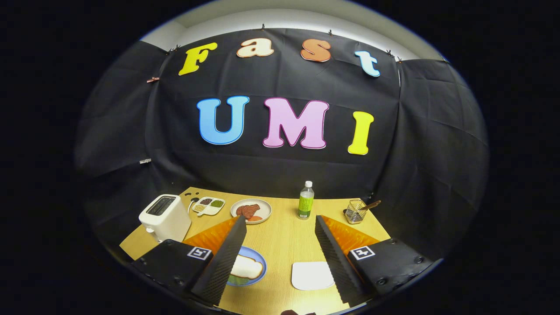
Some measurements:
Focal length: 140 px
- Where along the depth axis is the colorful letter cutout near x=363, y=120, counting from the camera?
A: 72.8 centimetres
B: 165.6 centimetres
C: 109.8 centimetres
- A
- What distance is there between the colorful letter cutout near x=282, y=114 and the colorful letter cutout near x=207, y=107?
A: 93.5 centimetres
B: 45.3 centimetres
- B
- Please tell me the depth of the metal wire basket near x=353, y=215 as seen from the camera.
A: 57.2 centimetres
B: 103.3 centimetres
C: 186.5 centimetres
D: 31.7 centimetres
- A
